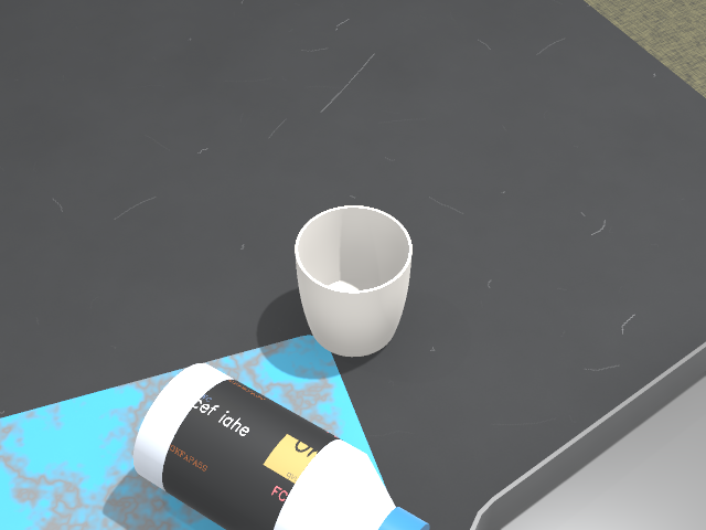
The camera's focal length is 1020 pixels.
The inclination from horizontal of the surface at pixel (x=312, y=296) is 88 degrees.
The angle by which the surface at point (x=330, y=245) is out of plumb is 4 degrees.
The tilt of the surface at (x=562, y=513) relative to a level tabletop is 0 degrees.
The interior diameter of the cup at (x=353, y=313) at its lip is 49 millimetres.
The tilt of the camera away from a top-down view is 41 degrees.
